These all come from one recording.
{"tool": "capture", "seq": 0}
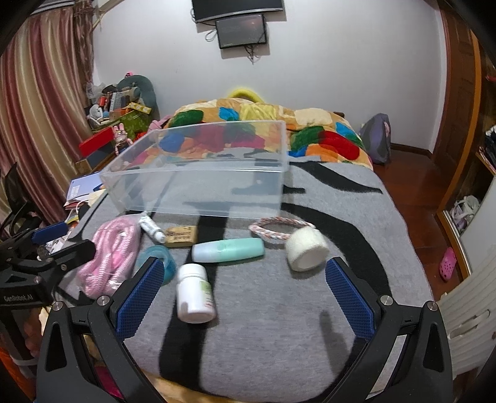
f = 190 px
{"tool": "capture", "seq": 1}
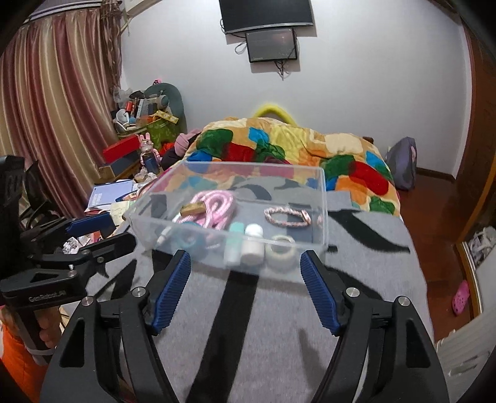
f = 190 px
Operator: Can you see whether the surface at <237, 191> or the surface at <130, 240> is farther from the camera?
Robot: The surface at <237, 191>.
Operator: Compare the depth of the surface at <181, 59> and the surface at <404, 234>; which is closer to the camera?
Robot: The surface at <404, 234>.
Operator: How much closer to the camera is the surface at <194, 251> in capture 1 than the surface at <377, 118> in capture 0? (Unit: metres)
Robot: 1.01 m.
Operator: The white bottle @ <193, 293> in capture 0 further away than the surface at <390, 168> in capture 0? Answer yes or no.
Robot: No.
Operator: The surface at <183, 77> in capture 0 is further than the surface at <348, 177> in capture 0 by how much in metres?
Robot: 1.15 m.
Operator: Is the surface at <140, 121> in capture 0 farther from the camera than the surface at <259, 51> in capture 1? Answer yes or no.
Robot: Yes.
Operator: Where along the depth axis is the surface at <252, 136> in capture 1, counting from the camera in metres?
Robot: 0.79 m.
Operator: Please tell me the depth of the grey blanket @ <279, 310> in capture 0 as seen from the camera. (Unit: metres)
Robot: 0.14 m.
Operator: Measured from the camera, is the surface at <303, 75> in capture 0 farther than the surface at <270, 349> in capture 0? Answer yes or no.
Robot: Yes.
